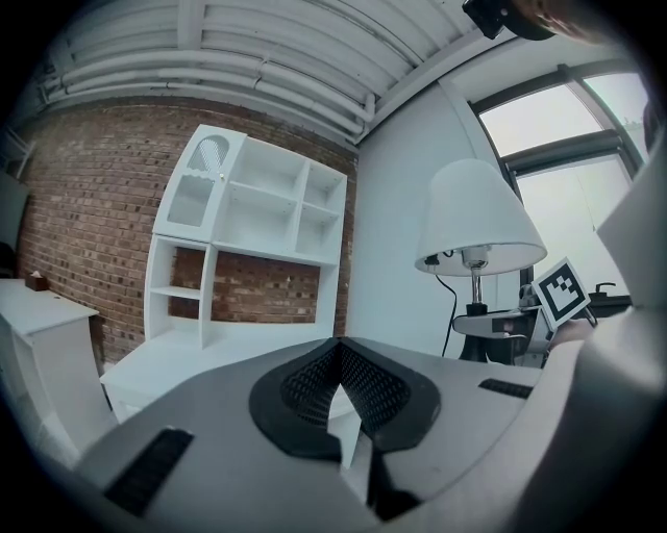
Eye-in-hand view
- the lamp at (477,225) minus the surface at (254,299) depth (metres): -0.806
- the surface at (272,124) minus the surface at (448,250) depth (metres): 0.873
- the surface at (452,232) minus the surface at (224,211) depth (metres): -0.571
